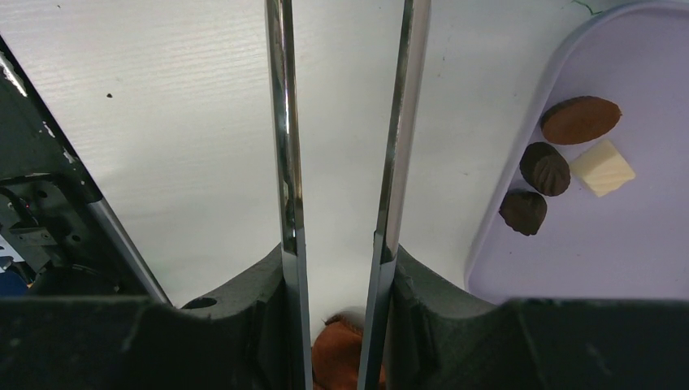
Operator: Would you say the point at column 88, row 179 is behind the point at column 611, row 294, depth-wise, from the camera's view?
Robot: no
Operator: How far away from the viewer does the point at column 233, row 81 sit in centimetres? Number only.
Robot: 19.9
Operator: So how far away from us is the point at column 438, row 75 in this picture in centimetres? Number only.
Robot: 19.4
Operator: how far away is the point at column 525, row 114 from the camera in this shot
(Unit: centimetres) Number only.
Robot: 20.5
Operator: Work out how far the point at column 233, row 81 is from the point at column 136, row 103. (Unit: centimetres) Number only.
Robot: 6.2
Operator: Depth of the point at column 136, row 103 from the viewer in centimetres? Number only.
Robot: 20.7
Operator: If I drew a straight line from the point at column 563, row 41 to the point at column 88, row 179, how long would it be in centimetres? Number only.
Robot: 30.3
